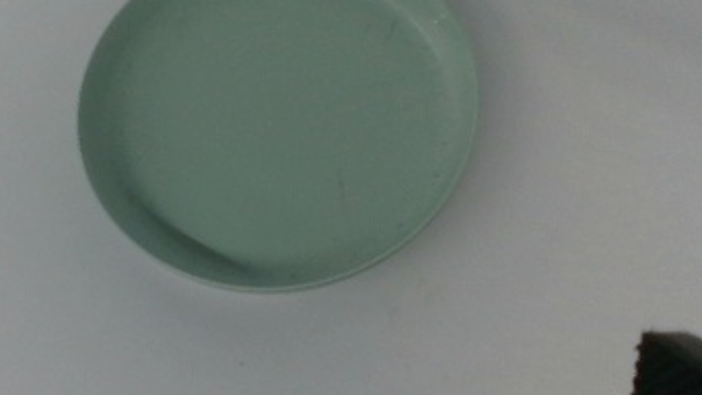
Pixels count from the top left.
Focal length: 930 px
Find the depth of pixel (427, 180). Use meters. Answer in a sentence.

Pixel (427, 180) appears at a camera distance of 0.43 m.

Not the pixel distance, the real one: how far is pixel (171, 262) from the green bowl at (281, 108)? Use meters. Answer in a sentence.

The estimated distance from the green bowl at (281, 108) to pixel (171, 262) is 0.09 m.

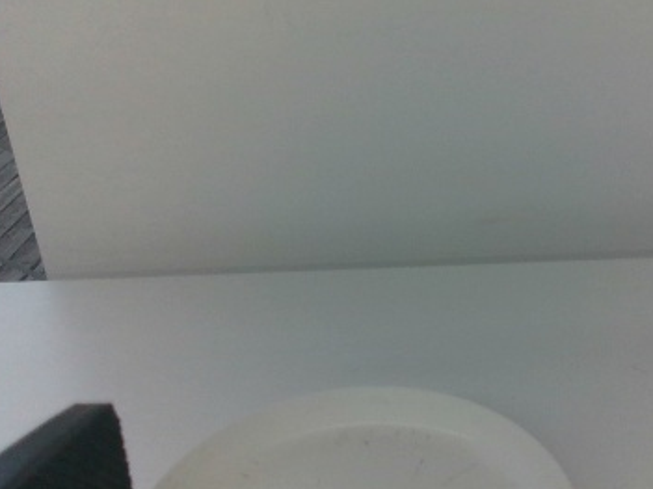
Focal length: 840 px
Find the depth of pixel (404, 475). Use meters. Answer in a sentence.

Pixel (404, 475) appears at a camera distance of 0.39 m.

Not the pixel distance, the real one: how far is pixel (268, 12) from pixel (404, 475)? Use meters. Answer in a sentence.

The estimated distance from pixel (404, 475) to pixel (268, 12) is 0.32 m.

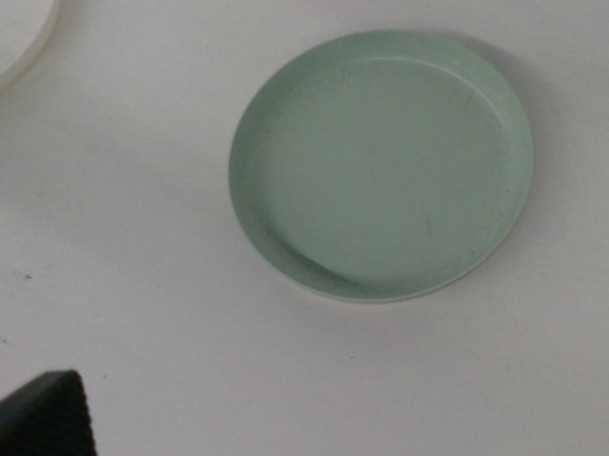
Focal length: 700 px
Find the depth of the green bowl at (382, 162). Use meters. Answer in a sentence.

The green bowl at (382, 162) appears at a camera distance of 0.44 m.

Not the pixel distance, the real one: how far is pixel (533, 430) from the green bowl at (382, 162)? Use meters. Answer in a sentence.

The estimated distance from the green bowl at (382, 162) to pixel (533, 430) is 0.18 m.

